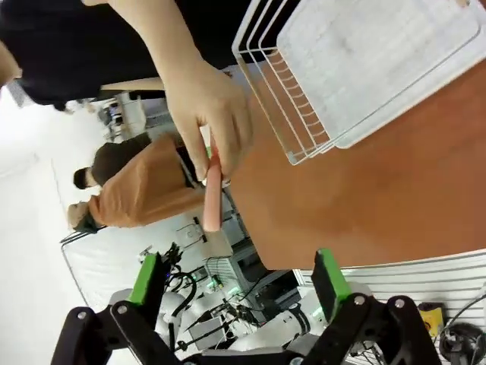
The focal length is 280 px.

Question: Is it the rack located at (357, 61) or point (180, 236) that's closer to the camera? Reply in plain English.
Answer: The rack located at (357, 61) is nearer.

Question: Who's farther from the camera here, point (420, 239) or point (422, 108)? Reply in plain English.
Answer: Point (420, 239) is farther.

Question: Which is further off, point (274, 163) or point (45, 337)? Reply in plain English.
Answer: I think point (45, 337).

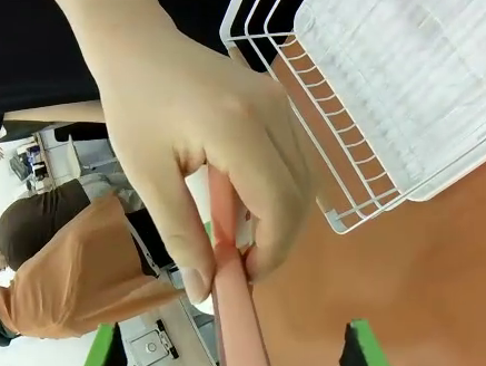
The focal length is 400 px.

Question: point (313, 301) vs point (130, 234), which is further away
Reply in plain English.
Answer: Point (130, 234) sits farther back.

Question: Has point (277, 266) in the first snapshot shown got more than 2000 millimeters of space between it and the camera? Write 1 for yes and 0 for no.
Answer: 0

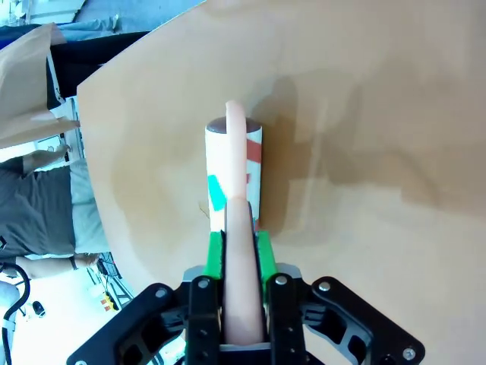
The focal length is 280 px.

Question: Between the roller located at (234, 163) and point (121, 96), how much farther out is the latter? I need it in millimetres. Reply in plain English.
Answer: That's about 230 millimeters.

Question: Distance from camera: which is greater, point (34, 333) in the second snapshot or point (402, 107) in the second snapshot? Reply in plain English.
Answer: It's point (34, 333) in the second snapshot.

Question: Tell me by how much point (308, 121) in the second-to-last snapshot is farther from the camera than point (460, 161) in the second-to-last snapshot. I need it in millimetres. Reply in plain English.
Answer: 212 millimeters.

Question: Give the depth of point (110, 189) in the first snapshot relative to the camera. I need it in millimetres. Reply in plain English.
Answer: Looks like 1618 millimeters.

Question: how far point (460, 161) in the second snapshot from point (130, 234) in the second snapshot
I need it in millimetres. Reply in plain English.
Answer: Somewhere around 1448 millimeters.

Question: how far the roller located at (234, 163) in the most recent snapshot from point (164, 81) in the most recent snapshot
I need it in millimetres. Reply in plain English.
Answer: About 186 millimeters, straight-line.

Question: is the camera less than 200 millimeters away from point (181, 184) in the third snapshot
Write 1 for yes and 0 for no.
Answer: 0

